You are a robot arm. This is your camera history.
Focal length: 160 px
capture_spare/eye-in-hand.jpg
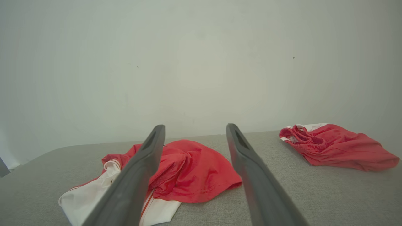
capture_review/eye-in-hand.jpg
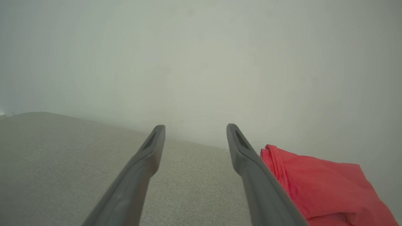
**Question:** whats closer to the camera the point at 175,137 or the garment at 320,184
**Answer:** the garment at 320,184

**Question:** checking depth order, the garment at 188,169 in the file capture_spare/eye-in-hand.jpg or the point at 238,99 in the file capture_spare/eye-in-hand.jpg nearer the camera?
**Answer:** the garment at 188,169 in the file capture_spare/eye-in-hand.jpg

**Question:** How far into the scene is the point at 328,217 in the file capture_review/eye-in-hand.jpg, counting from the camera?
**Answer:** 21.2 centimeters

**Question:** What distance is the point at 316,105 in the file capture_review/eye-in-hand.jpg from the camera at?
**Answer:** 48.1 centimeters

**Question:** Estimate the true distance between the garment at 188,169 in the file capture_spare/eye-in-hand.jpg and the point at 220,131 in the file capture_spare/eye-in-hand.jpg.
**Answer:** 41.3 centimeters

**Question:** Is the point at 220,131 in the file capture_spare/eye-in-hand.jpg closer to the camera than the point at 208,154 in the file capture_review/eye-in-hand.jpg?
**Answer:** no

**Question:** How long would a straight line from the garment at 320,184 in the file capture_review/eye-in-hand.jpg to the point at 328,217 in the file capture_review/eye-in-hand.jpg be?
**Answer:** 4.8 centimeters

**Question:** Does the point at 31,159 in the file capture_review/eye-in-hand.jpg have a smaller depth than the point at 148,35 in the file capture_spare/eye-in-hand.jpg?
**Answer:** yes

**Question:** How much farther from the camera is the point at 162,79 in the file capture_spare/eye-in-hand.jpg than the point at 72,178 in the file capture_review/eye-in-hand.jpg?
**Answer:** 35.3 centimeters

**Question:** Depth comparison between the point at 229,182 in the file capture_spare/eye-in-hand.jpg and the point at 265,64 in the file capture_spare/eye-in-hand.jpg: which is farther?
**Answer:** the point at 265,64 in the file capture_spare/eye-in-hand.jpg

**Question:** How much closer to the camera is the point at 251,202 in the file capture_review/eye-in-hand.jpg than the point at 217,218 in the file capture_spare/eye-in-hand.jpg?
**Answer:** 15.4 centimeters

